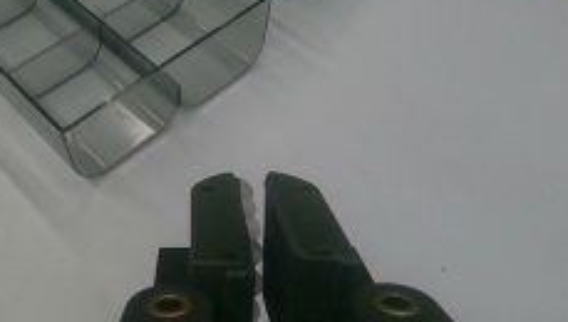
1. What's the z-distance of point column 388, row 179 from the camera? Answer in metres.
0.265 metres
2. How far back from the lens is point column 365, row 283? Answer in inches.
3.1 inches
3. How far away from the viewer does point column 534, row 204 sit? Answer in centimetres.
26.9 centimetres
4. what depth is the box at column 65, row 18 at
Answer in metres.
0.290 metres
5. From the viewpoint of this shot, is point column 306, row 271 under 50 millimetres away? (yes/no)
no
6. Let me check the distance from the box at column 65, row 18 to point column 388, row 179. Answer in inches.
7.6 inches
